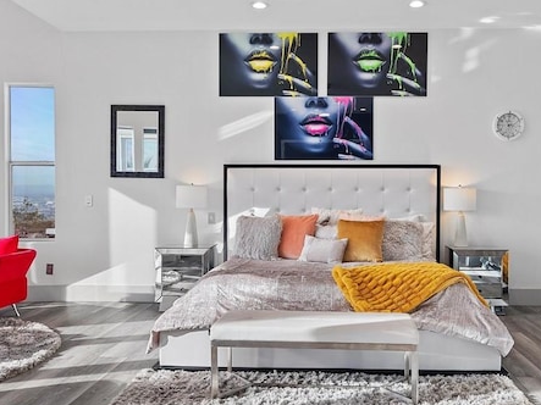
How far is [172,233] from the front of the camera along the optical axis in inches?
219

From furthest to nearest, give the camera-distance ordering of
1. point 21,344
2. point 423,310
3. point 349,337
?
point 21,344, point 423,310, point 349,337

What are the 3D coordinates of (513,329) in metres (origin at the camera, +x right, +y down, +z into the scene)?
(2.04, 1.07, 4.18)

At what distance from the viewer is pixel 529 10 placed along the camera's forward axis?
463 cm

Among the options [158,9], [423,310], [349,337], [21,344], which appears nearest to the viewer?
[349,337]

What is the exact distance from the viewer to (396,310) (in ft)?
10.4

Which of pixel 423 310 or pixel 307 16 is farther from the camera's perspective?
pixel 307 16

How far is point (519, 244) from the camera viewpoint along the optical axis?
5176 millimetres

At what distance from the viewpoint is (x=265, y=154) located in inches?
215

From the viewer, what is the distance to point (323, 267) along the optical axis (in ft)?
12.5

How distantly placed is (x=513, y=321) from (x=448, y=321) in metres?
1.76

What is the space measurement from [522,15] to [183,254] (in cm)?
397

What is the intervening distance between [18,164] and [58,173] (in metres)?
0.53

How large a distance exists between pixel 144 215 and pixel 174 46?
180 cm

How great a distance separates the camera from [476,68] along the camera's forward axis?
205 inches

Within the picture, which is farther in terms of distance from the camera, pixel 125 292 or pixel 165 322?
pixel 125 292

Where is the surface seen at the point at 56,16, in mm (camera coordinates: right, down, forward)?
(-2040, -1787, 5176)

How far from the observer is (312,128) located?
5364mm

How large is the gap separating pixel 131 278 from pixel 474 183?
3727 millimetres

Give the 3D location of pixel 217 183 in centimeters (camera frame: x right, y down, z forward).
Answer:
(-54, -20, 549)

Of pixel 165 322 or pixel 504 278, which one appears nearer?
pixel 165 322

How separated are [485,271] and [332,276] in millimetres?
2163

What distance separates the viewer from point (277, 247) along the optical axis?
463 cm
